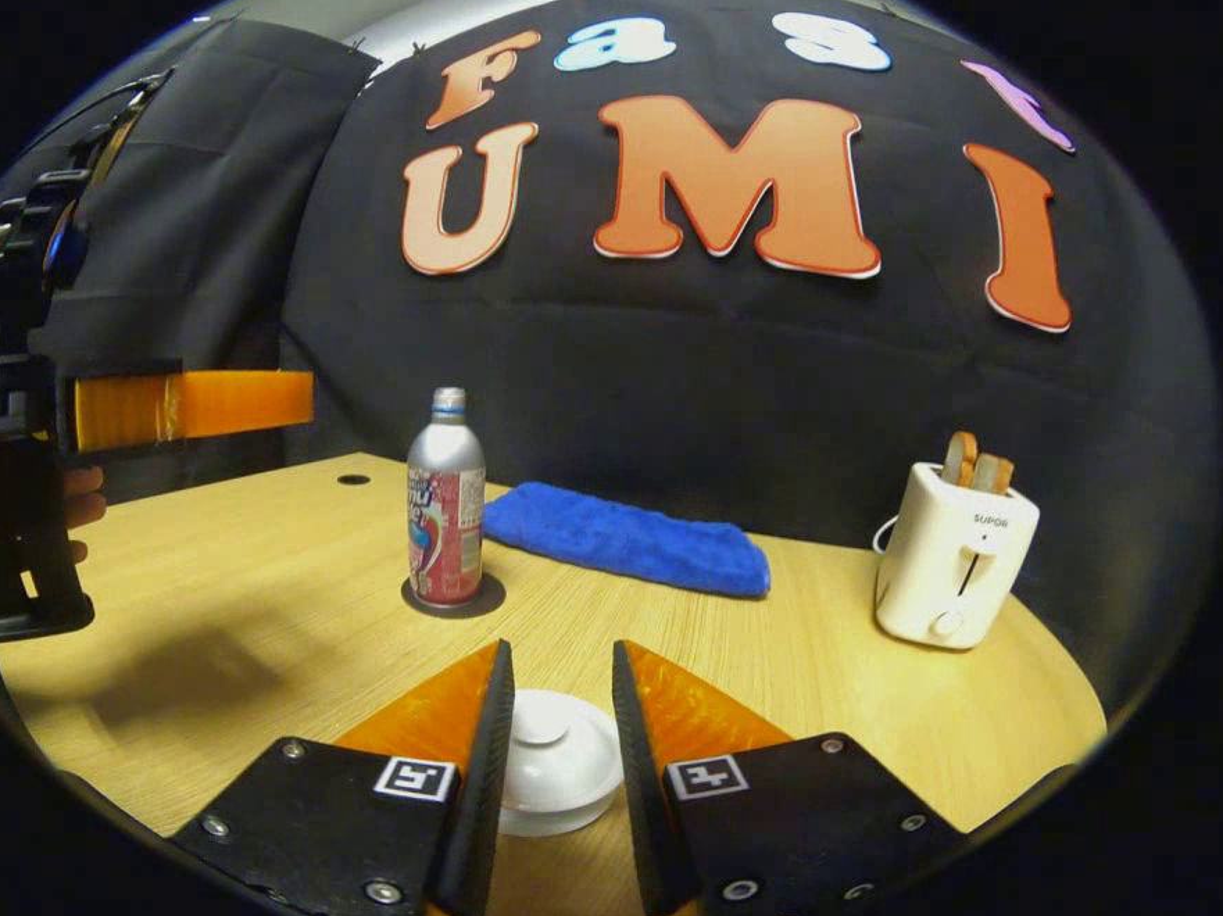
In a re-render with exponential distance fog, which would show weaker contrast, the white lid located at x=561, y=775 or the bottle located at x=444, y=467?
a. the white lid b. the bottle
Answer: b. the bottle
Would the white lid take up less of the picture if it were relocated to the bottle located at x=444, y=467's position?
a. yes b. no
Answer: a. yes
